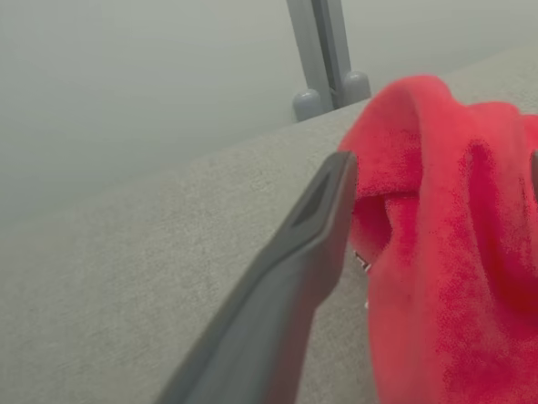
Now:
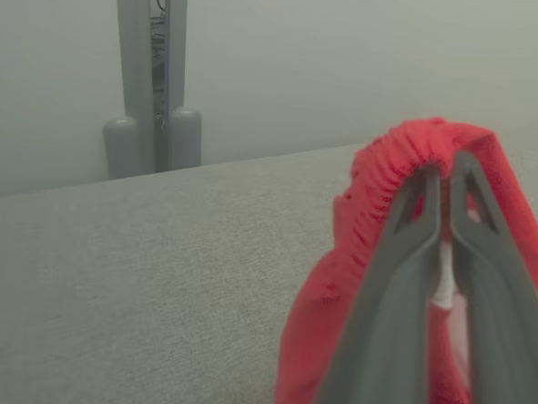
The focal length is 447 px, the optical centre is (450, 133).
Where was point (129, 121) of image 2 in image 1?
[312, 93]
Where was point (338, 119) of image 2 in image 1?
[485, 57]
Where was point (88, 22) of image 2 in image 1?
[262, 1]
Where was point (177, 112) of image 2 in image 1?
[347, 77]
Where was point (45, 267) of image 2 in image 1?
[317, 160]
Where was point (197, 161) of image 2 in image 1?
hidden
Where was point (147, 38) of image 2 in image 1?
[310, 7]
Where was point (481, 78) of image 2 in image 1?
out of view
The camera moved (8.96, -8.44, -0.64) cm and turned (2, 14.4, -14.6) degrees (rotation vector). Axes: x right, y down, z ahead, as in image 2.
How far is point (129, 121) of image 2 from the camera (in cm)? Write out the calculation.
Match in image 1: (312, 93)
Lens distortion: too large to triangulate
Estimated depth ≈ 55.3 cm
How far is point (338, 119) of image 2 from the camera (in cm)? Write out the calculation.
Match in image 1: (485, 57)
Lens distortion: small
With the camera's turn undone = (485, 57) rotated by (-2, -14.4, 14.6) degrees = (389, 69)
Parallax in x = 389 - 338 = 51 px
Pixels from centre = 389 - 450 = -61 px
Depth = (focal length * move right - pixels from centre * move ahead) / parallax = (447 * 8.96 - (-61) * (-0.64)) / 51 = (4005.12 - 39.04) / 51 = 3966.08 / 51 = 77.8 cm
